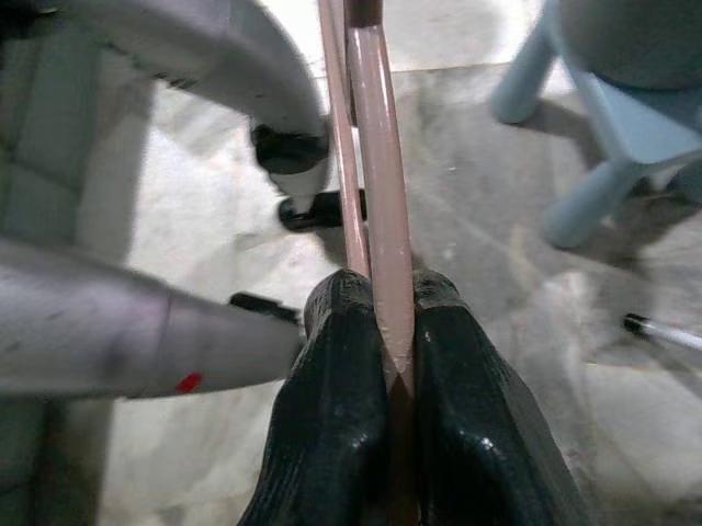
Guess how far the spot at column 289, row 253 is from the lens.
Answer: About 32.4 in from the camera.
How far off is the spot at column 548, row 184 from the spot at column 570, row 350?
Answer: About 11.4 in.
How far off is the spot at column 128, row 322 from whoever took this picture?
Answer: Its depth is about 10.8 in.
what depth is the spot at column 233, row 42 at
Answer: The depth is 14.0 in.
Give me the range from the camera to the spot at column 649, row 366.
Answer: Looks like 27.8 in.
